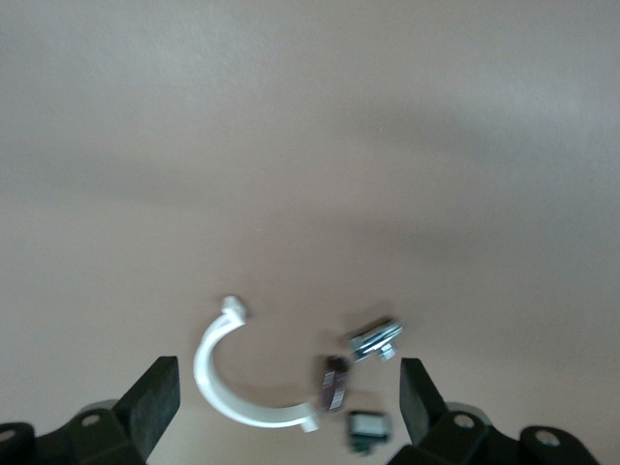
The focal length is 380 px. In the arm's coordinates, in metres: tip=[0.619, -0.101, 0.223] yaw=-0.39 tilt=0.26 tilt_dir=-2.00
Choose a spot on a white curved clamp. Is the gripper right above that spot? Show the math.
White curved clamp: at (250, 414)
Where the gripper would land: (304, 221)
Gap right in the image ≈ -0.074 m
Gap up in the image ≈ -0.246 m
Image right, in the arm's axes = (cos(yaw), sin(yaw)) = (cos(-0.39), sin(-0.39)) = (0.925, -0.380)
Image up, in the arm's axes = (-sin(yaw), cos(yaw)) = (0.380, 0.925)
Move = gap right × image right + gap up × image up = -0.074 × (0.925, -0.380) + (-0.246) × (0.380, 0.925) = (-0.162, -0.199) m
New position = tip + move = (0.619, -0.101) + (-0.162, -0.199) = (0.457, -0.300) m
Length of the move = √((-0.162)² + (-0.199)²) = 0.257 m
Lined up (within 0.02 m)? 0.257 ≥ 0.02, so no
